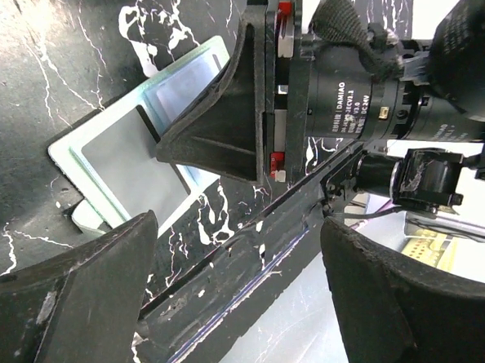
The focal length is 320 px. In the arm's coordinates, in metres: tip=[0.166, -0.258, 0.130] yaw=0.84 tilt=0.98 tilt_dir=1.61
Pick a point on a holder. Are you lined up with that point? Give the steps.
Holder: at (125, 157)
Where the gripper would land if lowered vertically: (124, 180)
Gap right in the image ≈ 0.002 m
Gap up in the image ≈ 0.015 m
Image right, in the arm's axes = (cos(yaw), sin(yaw)) = (cos(0.84), sin(0.84)) = (0.667, 0.745)
Image up, in the arm's axes = (-sin(yaw), cos(yaw)) = (-0.745, 0.667)
Move = gap right * image right + gap up * image up = 0.002 * (0.667, 0.745) + 0.015 * (-0.745, 0.667) = (-0.010, 0.011) m
Target = tip + move = (0.166, -0.258) + (-0.010, 0.011) = (0.156, -0.247) m
Distance to move = sqrt((-0.010)^2 + 0.011^2) = 0.015 m
Lined up (within 0.02 m)? 0.015 < 0.02, so yes
